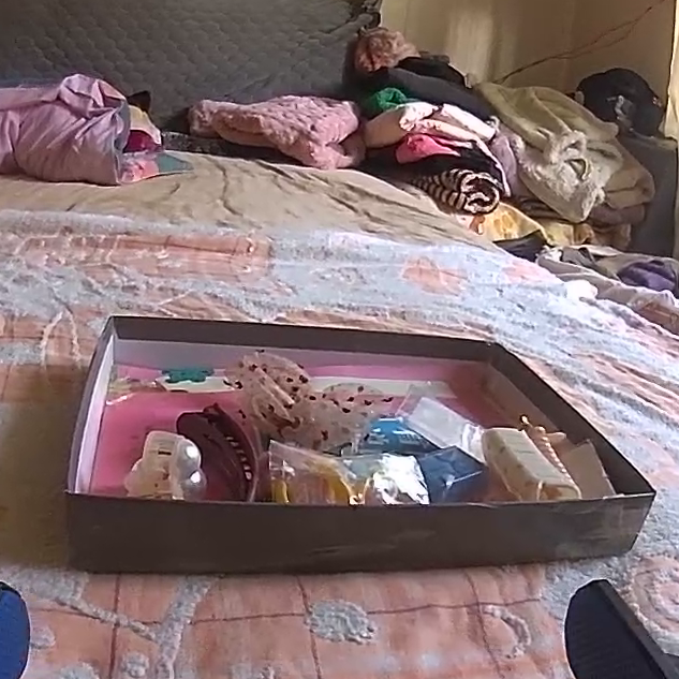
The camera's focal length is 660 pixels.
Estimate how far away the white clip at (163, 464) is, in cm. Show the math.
True span ~ 3.1 cm
Edge pixels: (133, 463), (200, 467)
Apparent span = sqrt((200 - 133)**2 + (467 - 463)**2) = 67 px
Distance from the camera = focal length * true span / apparent span = 660 * 3.1 / 67 = 30.5 cm
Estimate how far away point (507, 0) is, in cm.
219.4
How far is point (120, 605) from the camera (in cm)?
25.5
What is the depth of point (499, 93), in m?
1.92
